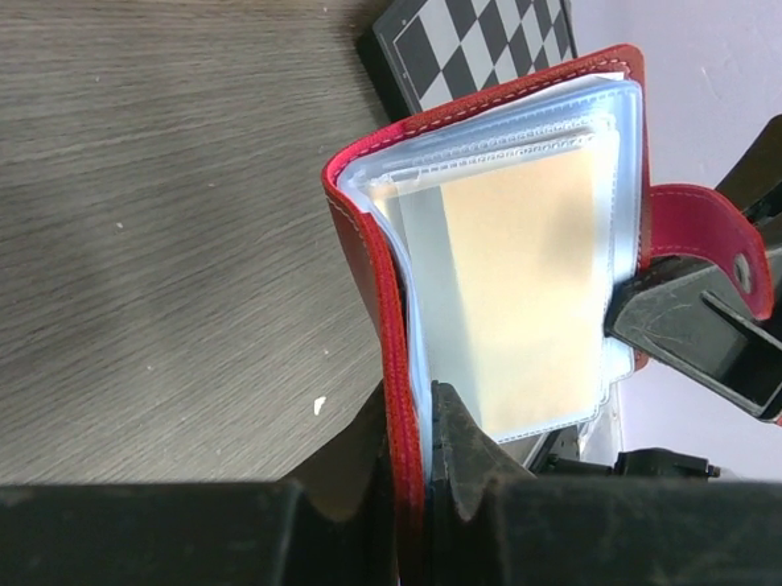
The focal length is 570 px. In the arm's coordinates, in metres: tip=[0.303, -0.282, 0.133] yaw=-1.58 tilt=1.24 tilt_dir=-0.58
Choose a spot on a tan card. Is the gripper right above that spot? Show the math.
Tan card: pixel (523, 291)
Spot straight below the gripper: (145, 375)
Gap right in the picture ≈ 0.011 m
Gap up in the picture ≈ 0.025 m
Picture right, in the arm's axes = (cos(yaw), sin(yaw)) = (cos(-1.58), sin(-1.58)) = (-0.009, -1.000)
Picture up, in the arm's axes = (-sin(yaw), cos(yaw)) = (1.000, -0.009)
Move = gap right × picture right + gap up × picture up = 0.011 × (-0.009, -1.000) + 0.025 × (1.000, -0.009) = (0.025, -0.011) m
New position = tip + move = (0.303, -0.282) + (0.025, -0.011) = (0.328, -0.293) m
Length of the move = √(0.025² + (-0.011)²) = 0.027 m
Lined up (within 0.02 m)? 0.027 ≥ 0.02, so no
